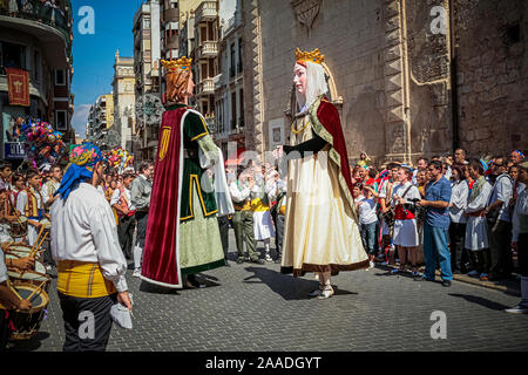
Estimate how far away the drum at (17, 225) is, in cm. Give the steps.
Opposite edges: (18, 215), (18, 238)
Physical size ≈ 37.7 cm
Apparent size = 238 - 215 = 23 px
Focal length ≈ 460 px
Distance from the camera = focal length · physical size / apparent size = 460 · 37.7 / 23 = 754.0 cm
